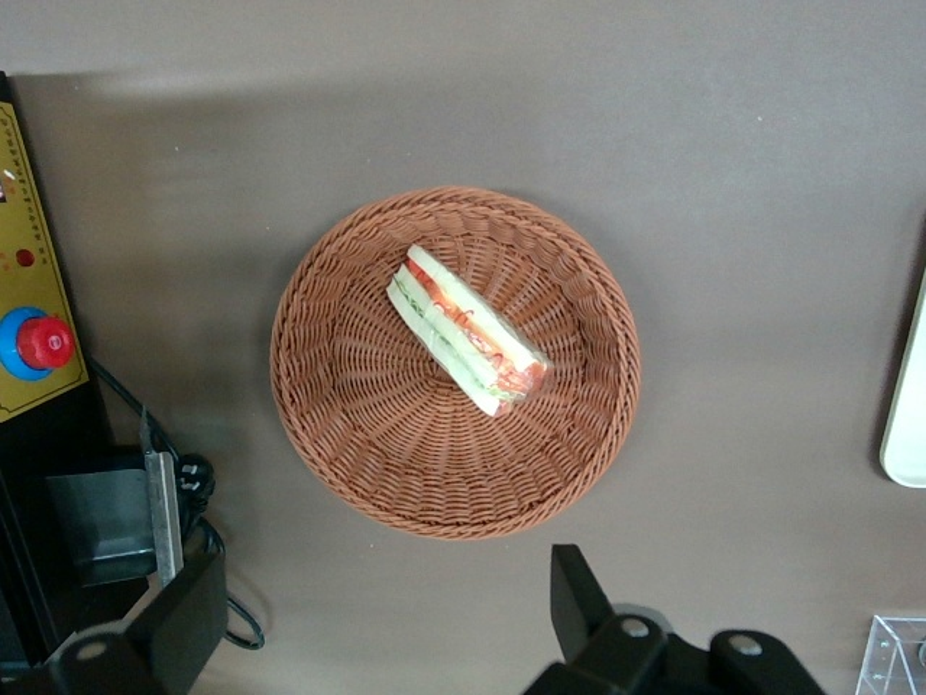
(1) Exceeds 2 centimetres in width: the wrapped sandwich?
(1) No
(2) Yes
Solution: (2)
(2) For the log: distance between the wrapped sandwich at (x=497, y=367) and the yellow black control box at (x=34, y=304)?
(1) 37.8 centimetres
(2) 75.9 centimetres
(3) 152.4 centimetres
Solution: (1)
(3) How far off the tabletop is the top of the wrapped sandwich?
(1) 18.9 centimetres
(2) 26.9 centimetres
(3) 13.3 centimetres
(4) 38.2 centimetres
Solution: (3)
